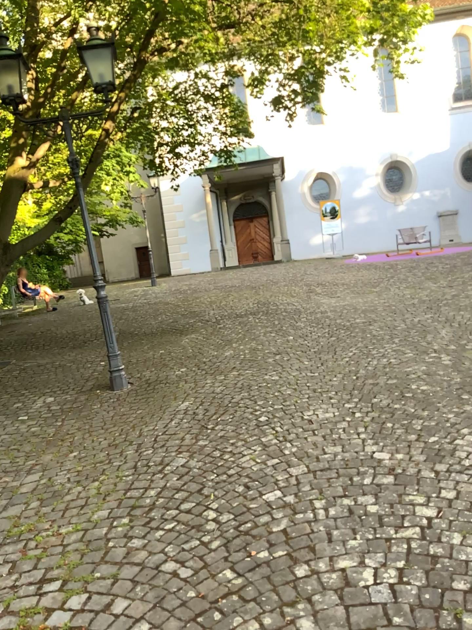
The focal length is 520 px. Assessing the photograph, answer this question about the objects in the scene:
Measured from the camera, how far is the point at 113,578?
2.19m

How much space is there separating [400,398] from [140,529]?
2.11 metres

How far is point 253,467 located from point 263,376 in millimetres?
1983

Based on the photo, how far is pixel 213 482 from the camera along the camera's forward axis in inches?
115

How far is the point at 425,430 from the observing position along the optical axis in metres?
3.13

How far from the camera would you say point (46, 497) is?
10.2 feet

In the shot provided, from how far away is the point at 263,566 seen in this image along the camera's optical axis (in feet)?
6.89

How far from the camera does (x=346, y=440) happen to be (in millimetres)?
3188

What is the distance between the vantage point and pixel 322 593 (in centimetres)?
189

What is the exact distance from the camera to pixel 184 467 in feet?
10.5

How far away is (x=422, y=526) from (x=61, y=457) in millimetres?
2584

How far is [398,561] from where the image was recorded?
6.52 feet

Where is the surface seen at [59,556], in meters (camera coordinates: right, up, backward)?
(-0.82, -1.16, -2.43)

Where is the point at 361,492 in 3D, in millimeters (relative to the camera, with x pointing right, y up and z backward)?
(615, -895, -2529)

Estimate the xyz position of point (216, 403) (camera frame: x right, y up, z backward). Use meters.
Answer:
(-0.16, -0.81, -4.43)

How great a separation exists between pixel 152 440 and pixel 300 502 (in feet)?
5.12
